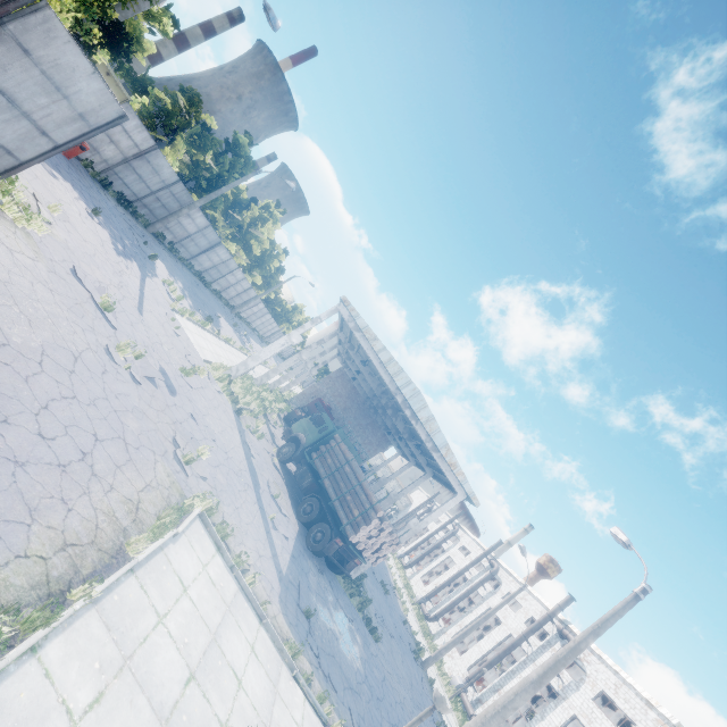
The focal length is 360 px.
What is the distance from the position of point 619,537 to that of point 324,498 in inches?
481

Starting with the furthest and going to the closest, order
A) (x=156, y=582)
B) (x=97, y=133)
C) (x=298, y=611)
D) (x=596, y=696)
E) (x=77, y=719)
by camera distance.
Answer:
(x=596, y=696)
(x=298, y=611)
(x=97, y=133)
(x=156, y=582)
(x=77, y=719)

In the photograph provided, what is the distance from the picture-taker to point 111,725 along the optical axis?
4336mm

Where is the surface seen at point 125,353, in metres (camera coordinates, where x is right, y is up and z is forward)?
(-6.62, 0.27, 10.11)

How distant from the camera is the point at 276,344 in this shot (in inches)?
830

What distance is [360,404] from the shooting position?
41719 millimetres

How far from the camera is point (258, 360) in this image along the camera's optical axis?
68.5ft

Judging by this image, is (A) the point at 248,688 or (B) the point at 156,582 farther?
(A) the point at 248,688

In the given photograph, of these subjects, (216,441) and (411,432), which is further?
(411,432)

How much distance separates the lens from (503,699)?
9586 mm

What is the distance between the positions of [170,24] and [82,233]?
64.2 feet

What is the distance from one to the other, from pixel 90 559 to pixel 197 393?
9.51m

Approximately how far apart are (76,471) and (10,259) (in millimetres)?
5378

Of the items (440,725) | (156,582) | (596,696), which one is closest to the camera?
(156,582)

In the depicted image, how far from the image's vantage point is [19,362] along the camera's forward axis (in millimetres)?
6426

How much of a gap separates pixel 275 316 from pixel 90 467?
61.9 meters

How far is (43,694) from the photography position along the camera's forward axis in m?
3.89

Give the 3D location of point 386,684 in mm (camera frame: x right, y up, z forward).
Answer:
(965, -13304, 15070)

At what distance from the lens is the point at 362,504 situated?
16.2 metres

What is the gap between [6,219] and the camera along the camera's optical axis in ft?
28.9

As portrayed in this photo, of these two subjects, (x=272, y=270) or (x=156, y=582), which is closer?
(x=156, y=582)

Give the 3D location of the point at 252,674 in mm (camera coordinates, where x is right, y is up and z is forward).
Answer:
(-2240, -6283, 7352)

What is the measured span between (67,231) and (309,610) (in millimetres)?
14524
